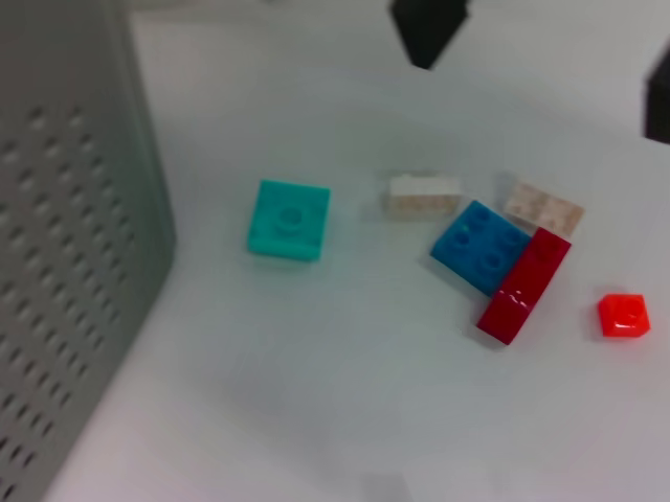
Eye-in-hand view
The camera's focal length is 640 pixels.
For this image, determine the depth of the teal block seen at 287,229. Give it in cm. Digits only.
27.3

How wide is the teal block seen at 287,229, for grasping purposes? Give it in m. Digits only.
0.031

